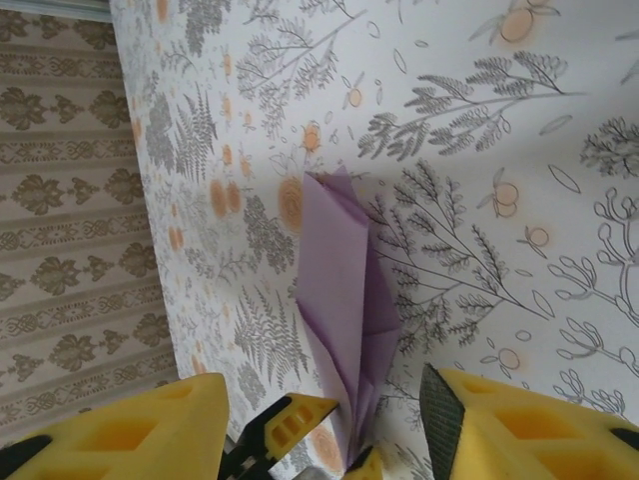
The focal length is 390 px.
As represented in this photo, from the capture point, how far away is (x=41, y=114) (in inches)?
25.40

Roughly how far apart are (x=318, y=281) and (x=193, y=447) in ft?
0.678

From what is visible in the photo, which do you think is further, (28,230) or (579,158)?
(28,230)

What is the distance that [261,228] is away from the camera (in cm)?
33.3

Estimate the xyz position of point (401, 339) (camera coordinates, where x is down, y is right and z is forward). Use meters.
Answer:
(0.055, 0.044, 0.216)

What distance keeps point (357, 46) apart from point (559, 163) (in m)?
0.119

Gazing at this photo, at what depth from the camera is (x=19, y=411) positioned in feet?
2.122

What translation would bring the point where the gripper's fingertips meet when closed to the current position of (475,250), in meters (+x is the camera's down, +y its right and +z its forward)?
(-0.031, 0.065, 0.075)

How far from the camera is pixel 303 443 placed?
1.129 ft

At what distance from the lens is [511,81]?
0.466 ft

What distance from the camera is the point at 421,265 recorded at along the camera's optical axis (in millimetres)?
194

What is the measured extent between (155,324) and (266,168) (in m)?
0.588

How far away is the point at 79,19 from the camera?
0.668 m

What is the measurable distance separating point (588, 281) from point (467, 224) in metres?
0.050

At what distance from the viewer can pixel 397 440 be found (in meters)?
0.235

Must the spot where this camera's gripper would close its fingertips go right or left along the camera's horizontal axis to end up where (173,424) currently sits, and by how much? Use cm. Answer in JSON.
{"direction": "left", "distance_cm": 2.7}

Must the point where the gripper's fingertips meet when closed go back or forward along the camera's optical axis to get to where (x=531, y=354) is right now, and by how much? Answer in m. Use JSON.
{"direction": "forward", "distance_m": 0.062}

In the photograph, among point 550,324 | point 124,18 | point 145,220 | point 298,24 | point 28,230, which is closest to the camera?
point 550,324

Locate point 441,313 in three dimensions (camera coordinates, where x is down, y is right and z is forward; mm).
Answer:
(36, 58, 190)

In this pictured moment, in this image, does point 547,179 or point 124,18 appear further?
point 124,18

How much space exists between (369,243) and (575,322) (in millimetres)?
109

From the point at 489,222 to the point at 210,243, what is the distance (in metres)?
0.350

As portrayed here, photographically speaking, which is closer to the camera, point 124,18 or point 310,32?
point 310,32

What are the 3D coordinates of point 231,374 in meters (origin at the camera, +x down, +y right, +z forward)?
(0.164, -0.111, 0.474)

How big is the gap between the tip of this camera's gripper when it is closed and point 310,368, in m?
0.225

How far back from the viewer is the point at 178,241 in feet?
1.843

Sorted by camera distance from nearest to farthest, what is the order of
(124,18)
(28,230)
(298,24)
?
(298,24) → (124,18) → (28,230)
